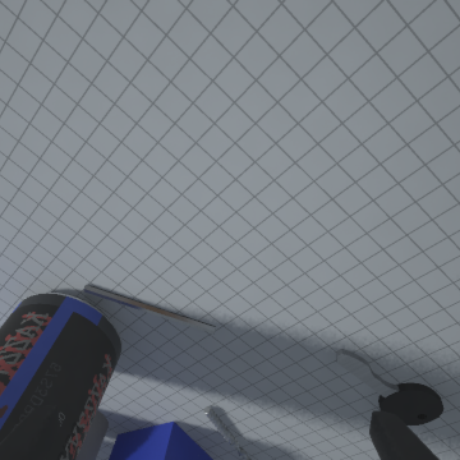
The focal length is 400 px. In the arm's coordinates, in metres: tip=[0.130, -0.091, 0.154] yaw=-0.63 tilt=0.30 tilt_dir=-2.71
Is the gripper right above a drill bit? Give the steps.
Drill bit: pixel (225, 432)
Spot straight below the gripper: (242, 239)
Gap right in the picture ≈ -0.003 m
Gap up in the picture ≈ -0.123 m
Picture right, in the arm's axes = (cos(yaw), sin(yaw)) = (cos(-0.63), sin(-0.63)) = (0.808, -0.589)
Picture up, in the arm's axes = (-sin(yaw), cos(yaw)) = (0.589, 0.808)
Move = gap right × picture right + gap up × picture up = -0.003 × (0.808, -0.589) + (-0.123) × (0.589, 0.808) = (-0.075, -0.098) m
Target = tip + move = (0.130, -0.091) + (-0.075, -0.098) = (0.055, -0.189) m
Distance to move = √((-0.075)² + (-0.098)²) = 0.123 m
Lined up (within 0.02 m)? 0.123 ≥ 0.02, so no
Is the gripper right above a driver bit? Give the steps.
Driver bit: pixel (148, 308)
Spot straight below the gripper: (242, 239)
Gap right in the picture ≈ -0.038 m
Gap up in the picture ≈ -0.039 m
Picture right, in the arm's axes = (cos(yaw), sin(yaw)) = (cos(-0.63), sin(-0.63)) = (0.808, -0.589)
Picture up, in the arm's axes = (-sin(yaw), cos(yaw)) = (0.589, 0.808)
Move = gap right × picture right + gap up × picture up = -0.038 × (0.808, -0.589) + (-0.039) × (0.589, 0.808) = (-0.054, -0.009) m
Target = tip + move = (0.130, -0.091) + (-0.054, -0.009) = (0.076, -0.100) m
Distance to move = √((-0.054)² + (-0.009)²) = 0.055 m
Lined up (within 0.02 m)? 0.055 ≥ 0.02, so no
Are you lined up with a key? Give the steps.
Key: pixel (395, 398)
Spot straight below the gripper: (242, 239)
Gap right in the picture ≈ 0.070 m
Gap up in the picture ≈ -0.074 m
Picture right, in the arm's axes = (cos(yaw), sin(yaw)) = (cos(-0.63), sin(-0.63)) = (0.808, -0.589)
Picture up, in the arm's axes = (-sin(yaw), cos(yaw)) = (0.589, 0.808)
Move = gap right × picture right + gap up × picture up = 0.070 × (0.808, -0.589) + (-0.074) × (0.589, 0.808) = (0.013, -0.101) m
Target = tip + move = (0.130, -0.091) + (0.013, -0.101) = (0.143, -0.192) m
Distance to move = √(0.013² + (-0.101)²) = 0.102 m
Lined up (within 0.02 m)? 0.102 ≥ 0.02, so no
